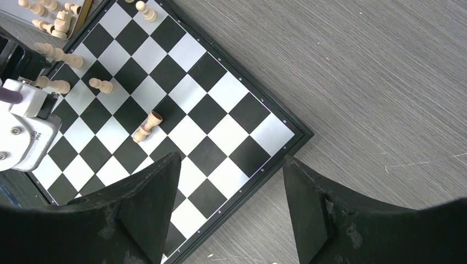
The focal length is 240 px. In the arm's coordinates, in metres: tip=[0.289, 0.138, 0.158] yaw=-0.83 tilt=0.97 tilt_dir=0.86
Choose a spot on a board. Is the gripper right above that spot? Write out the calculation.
Board: at (231, 128)
Going straight down, the gripper lands at: (250, 155)
Offset right in the image ≈ -0.022 m
Offset up in the image ≈ 0.031 m
Image right, in the arm's axes = (cos(yaw), sin(yaw)) = (cos(-0.83), sin(-0.83)) = (0.675, -0.738)
Image up, in the arm's axes = (-sin(yaw), cos(yaw)) = (0.738, 0.675)
Move = offset right × image right + offset up × image up = -0.022 × (0.675, -0.738) + 0.031 × (0.738, 0.675) = (0.008, 0.037) m
Target = tip + move = (0.289, 0.138) + (0.008, 0.037) = (0.297, 0.175) m
Length of the move = √(0.008² + 0.037²) = 0.038 m
Lined up (within 0.02 m)? 0.038 ≥ 0.02, so no
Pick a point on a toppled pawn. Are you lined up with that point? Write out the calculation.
Toppled pawn: at (155, 118)
Going straight down, the gripper lands at: (250, 155)
Offset right in the image ≈ -0.111 m
Offset up in the image ≈ 0.043 m
Image right, in the arm's axes = (cos(yaw), sin(yaw)) = (cos(-0.83), sin(-0.83)) = (0.675, -0.738)
Image up, in the arm's axes = (-sin(yaw), cos(yaw)) = (0.738, 0.675)
Move = offset right × image right + offset up × image up = -0.111 × (0.675, -0.738) + 0.043 × (0.738, 0.675) = (-0.043, 0.111) m
Target = tip + move = (0.289, 0.138) + (-0.043, 0.111) = (0.246, 0.249) m
Length of the move = √((-0.043)² + 0.111²) = 0.119 m
Lined up (within 0.02 m)? 0.119 ≥ 0.02, so no
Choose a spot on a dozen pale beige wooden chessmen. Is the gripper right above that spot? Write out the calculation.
Dozen pale beige wooden chessmen: at (60, 85)
Going straight down, the gripper lands at: (250, 155)
Offset right in the image ≈ -0.247 m
Offset up in the image ≈ 0.090 m
Image right, in the arm's axes = (cos(yaw), sin(yaw)) = (cos(-0.83), sin(-0.83)) = (0.675, -0.738)
Image up, in the arm's axes = (-sin(yaw), cos(yaw)) = (0.738, 0.675)
Move = offset right × image right + offset up × image up = -0.247 × (0.675, -0.738) + 0.090 × (0.738, 0.675) = (-0.100, 0.243) m
Target = tip + move = (0.289, 0.138) + (-0.100, 0.243) = (0.189, 0.381) m
Length of the move = √((-0.100)² + 0.243²) = 0.263 m
Lined up (within 0.02 m)? 0.263 ≥ 0.02, so no
